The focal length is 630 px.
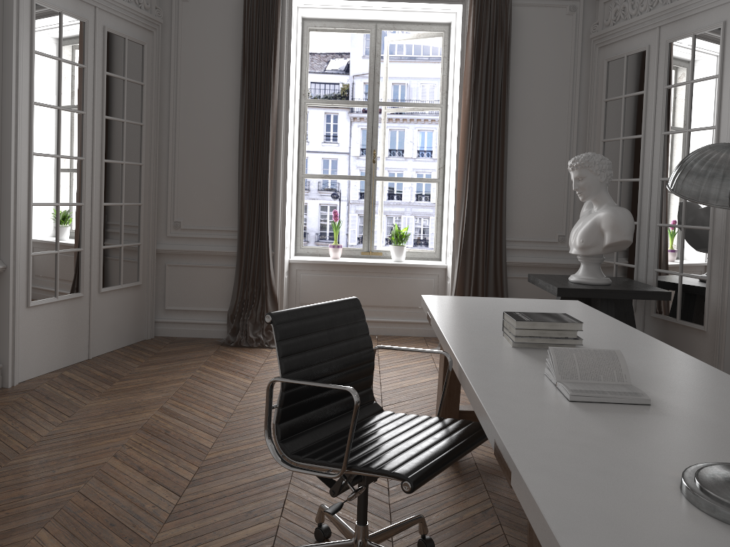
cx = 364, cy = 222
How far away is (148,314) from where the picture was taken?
5439 millimetres

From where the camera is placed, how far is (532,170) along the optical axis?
5.54 meters

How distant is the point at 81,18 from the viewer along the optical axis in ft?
14.8

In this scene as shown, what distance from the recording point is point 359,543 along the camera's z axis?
206 cm

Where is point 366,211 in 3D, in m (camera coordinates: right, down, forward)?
(0.01, -0.10, 6.22)

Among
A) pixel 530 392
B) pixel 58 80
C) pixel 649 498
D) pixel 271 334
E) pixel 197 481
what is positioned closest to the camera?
pixel 649 498

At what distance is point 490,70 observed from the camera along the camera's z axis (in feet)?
17.6

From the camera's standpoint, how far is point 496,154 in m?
5.40

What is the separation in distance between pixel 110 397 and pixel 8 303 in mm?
898

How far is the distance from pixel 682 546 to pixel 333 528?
1.71 meters

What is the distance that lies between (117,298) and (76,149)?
1.25m

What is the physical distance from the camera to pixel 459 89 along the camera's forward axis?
18.1 ft

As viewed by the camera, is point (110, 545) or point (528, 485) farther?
point (110, 545)

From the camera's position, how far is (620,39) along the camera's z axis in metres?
5.05

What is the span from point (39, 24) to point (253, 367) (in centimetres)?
278

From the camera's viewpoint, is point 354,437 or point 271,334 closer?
point 354,437

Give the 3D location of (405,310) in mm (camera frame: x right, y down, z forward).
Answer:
(387, 830, 5950)

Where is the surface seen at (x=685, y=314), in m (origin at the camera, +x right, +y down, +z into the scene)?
(2.21, 0.64, 4.35)

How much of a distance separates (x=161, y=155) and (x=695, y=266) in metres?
4.32

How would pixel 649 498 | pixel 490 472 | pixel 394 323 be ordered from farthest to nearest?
pixel 394 323 > pixel 490 472 > pixel 649 498

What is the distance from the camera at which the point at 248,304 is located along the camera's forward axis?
5.46 metres

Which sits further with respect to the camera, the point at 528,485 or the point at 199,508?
the point at 199,508

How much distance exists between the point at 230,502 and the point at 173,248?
324 centimetres
